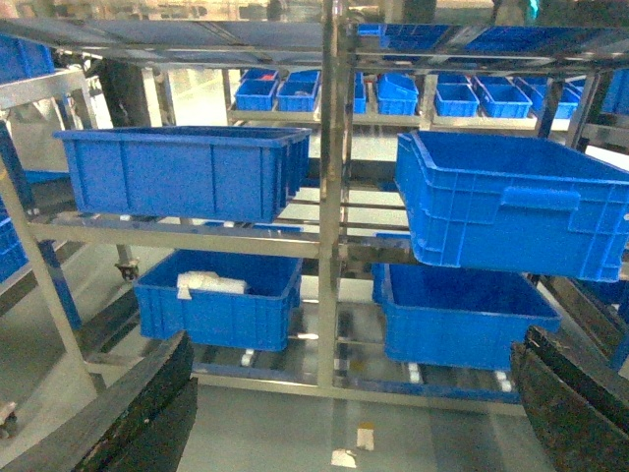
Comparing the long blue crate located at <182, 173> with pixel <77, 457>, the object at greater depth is the long blue crate located at <182, 173>.
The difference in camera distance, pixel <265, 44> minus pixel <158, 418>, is 75.0 centimeters.
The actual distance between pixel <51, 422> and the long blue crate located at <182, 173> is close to 94.3 centimeters.
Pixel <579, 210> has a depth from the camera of 58.5 centimeters.
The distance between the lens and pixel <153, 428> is 8.3 centimeters.
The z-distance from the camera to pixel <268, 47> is 85.8 centimeters.
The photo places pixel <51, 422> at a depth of 119.3 centimeters.
